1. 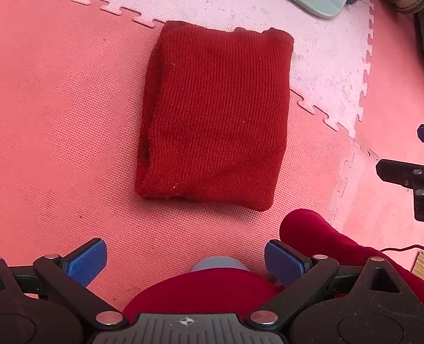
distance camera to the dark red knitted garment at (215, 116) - 40.4 cm
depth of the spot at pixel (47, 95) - 38.8 cm
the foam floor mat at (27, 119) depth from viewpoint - 37.7 cm
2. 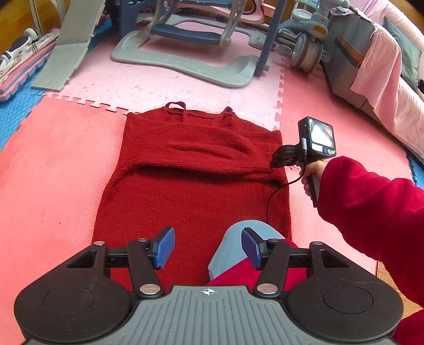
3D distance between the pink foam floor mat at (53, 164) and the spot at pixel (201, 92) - 56.4 cm
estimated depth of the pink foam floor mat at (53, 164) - 47.1 cm
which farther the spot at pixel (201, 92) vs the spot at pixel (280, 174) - The spot at pixel (201, 92)
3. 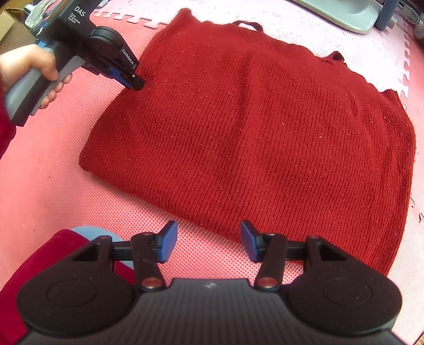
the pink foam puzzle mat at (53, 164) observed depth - 31.0 cm
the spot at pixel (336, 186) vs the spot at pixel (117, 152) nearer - The spot at pixel (336, 186)
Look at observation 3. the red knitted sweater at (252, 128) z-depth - 22.2 cm
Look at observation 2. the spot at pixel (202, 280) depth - 40.4 cm
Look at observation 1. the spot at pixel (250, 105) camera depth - 41.7 cm
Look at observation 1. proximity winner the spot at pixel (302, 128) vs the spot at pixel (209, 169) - The spot at pixel (209, 169)
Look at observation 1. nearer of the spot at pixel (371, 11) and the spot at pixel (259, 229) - The spot at pixel (259, 229)
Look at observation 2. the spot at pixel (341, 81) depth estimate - 71.3 cm
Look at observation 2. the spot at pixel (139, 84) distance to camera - 66.0 cm
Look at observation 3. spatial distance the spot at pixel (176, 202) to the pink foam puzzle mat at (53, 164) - 30.0 cm
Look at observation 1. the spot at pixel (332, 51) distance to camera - 57.0 cm
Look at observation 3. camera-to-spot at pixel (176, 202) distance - 23.1 cm
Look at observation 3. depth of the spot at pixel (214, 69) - 24.2 cm
